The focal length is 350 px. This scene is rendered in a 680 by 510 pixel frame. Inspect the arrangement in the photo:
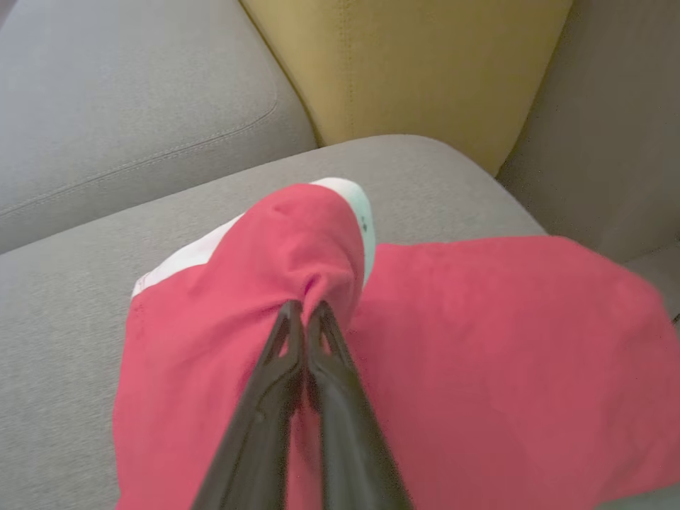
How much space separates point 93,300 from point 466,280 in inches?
10.23

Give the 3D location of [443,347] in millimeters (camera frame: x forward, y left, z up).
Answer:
(186, -54, -49)

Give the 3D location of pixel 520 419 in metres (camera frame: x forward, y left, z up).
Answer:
(0.170, -0.087, -0.079)

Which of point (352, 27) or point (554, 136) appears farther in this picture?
point (554, 136)

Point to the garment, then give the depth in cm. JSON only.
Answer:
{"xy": [484, 369], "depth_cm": 18.1}

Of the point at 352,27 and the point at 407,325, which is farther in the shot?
the point at 352,27

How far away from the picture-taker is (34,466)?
16.9 cm

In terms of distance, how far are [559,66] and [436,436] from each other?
1.730 ft

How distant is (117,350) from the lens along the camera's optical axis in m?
0.21

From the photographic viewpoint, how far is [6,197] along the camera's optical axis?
0.38m

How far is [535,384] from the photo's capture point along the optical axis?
17.9cm

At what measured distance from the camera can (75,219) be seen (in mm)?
405

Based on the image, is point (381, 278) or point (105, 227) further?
point (105, 227)

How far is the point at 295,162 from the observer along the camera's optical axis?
1.149 feet

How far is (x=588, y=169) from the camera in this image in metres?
0.52

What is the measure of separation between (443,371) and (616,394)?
8.5cm

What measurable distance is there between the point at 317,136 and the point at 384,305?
0.37 metres

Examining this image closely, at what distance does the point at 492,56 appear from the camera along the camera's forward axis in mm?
440
